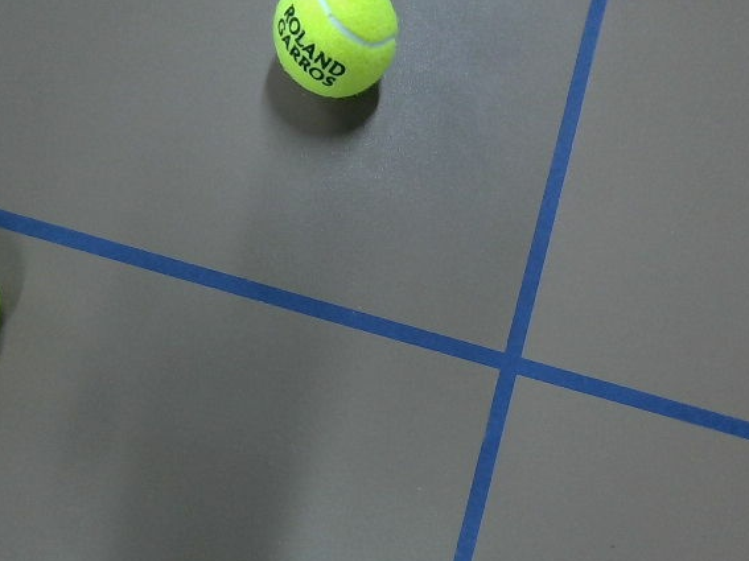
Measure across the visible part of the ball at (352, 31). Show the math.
Real span: about 6.5 cm
Endpoints: (274, 31), (396, 31)
Apparent span = 396 - 274 = 122 px
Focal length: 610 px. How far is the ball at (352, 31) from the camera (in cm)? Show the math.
Distance = focal length * real span / apparent span = 610 * 6.5 / 122 = 32.5 cm
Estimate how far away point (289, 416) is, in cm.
34.5
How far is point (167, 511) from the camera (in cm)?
33.5
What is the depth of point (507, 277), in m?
0.363
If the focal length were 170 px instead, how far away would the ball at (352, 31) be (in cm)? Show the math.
Distance = focal length * real span / apparent span = 170 * 6.5 / 122 = 9.1 cm
